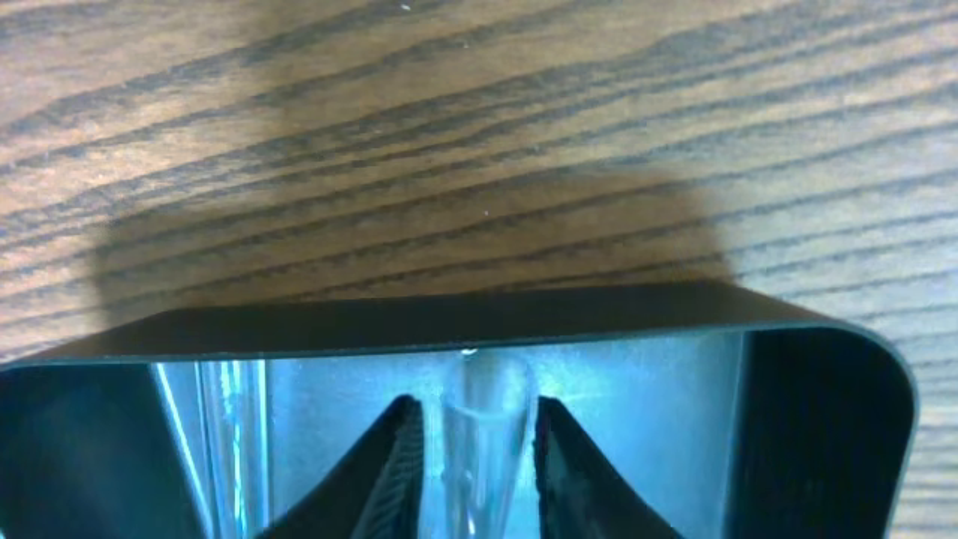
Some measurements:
Query: Looking at this photo, what's the depth of the black tray seen at x=740, y=399 in millimetres? Answer in JSON.
Result: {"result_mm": 134}
Query: How far must I translate sideways so my jaws align with the black tray seen at x=740, y=399 in millimetres? Answer in JSON. Positive means right.
Result: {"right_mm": 71}
